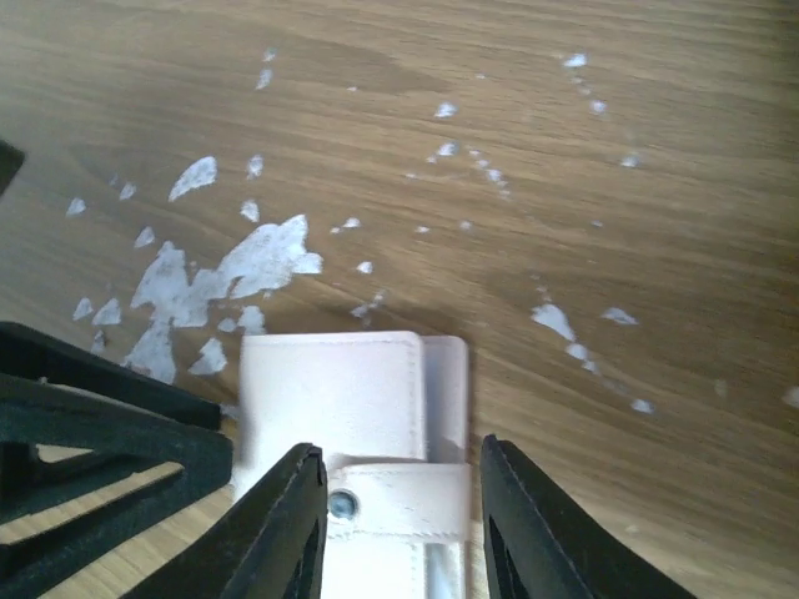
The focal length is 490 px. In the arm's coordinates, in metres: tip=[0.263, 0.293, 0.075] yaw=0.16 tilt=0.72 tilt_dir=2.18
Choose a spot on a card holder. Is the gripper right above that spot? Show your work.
Card holder: at (376, 398)
Spot straight below the gripper: (476, 437)
Offset right in the picture ≈ -0.026 m
Offset up in the picture ≈ 0.012 m
Picture right, in the arm's axes = (cos(yaw), sin(yaw)) = (cos(0.16), sin(0.16)) = (0.987, 0.159)
Picture up, in the arm's axes = (-sin(yaw), cos(yaw)) = (-0.159, 0.987)
Move = offset right · picture right + offset up · picture up = -0.026 · (0.987, 0.159) + 0.012 · (-0.159, 0.987) = (-0.028, 0.008) m
New position = tip + move = (0.263, 0.293) + (-0.028, 0.008) = (0.235, 0.301) m
Length of the move = √((-0.028)² + 0.008²) = 0.029 m
Lined up (within 0.02 m)? 0.029 ≥ 0.02, so no
